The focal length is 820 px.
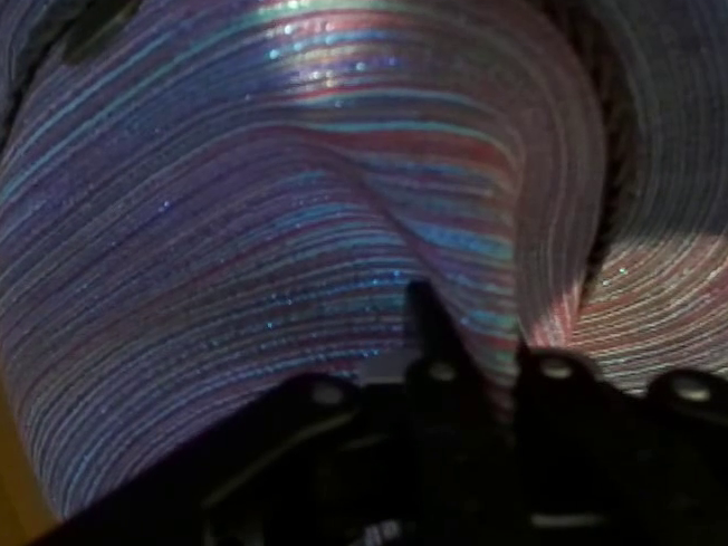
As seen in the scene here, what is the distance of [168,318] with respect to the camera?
16.2cm

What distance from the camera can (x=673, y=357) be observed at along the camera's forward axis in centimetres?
22.9

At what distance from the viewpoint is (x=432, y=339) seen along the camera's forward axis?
142mm

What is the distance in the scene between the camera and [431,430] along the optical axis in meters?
0.107

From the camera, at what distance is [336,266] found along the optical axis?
6.24 inches

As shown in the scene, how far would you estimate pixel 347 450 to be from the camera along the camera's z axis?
11.9cm

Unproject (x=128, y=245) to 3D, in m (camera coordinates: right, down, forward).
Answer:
(-0.048, -0.006, 0.163)

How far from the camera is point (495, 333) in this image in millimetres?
143

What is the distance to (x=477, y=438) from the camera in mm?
105

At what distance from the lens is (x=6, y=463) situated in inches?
44.52

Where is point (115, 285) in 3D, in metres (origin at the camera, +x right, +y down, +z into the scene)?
(-0.051, 0.002, 0.164)

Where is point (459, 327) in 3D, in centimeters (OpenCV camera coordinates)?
(1.7, 1.0, 14.6)
